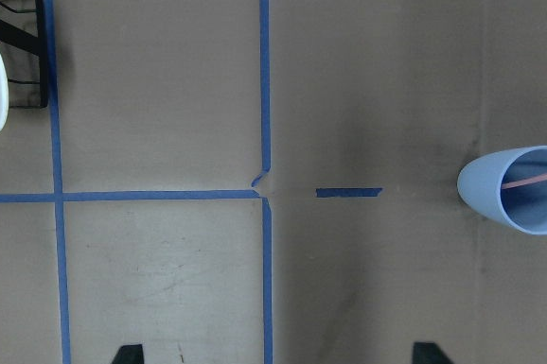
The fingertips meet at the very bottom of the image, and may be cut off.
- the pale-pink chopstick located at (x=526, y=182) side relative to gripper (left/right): right
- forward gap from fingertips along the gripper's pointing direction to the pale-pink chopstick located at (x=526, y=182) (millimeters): 290
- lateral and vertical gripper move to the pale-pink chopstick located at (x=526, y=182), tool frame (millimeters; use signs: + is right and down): (274, -36)
